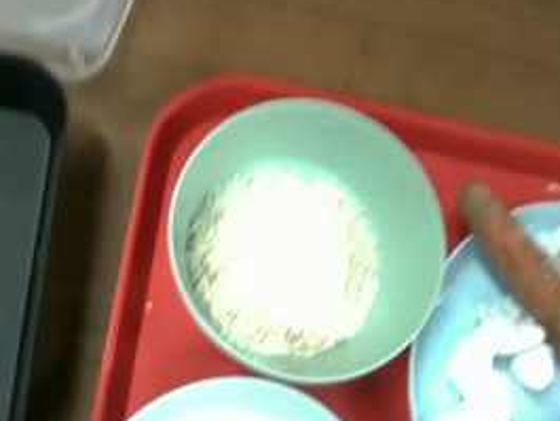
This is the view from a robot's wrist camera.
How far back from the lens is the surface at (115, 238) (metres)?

It's roughly 0.316 metres from the lens.

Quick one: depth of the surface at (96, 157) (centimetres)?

Roughly 32.4 centimetres from the viewpoint.

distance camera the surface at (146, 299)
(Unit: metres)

0.311 metres.

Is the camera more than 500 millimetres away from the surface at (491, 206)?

nope

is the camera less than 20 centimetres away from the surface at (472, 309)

nope

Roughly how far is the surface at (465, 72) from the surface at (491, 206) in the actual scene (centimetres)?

That's roughly 10.3 centimetres.

